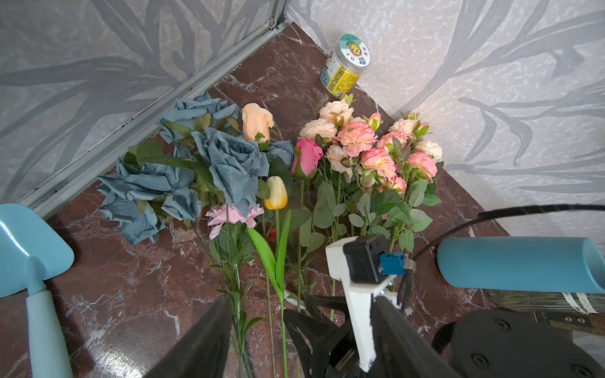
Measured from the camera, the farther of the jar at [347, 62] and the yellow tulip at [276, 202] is the jar.
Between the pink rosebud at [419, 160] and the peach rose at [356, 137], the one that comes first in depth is the peach rose.
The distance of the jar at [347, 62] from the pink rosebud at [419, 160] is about 0.238 m.
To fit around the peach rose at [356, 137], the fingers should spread 0.056 m.
